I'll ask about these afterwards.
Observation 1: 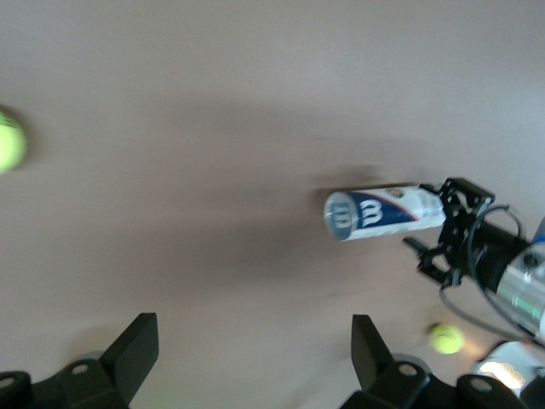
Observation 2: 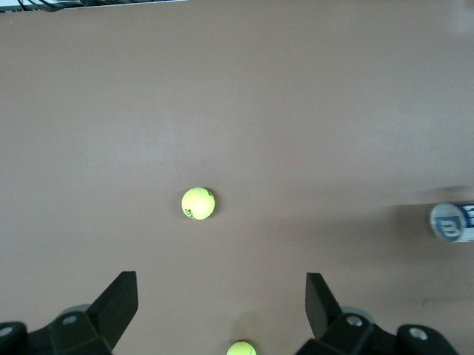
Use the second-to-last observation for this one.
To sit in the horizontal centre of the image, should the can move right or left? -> left
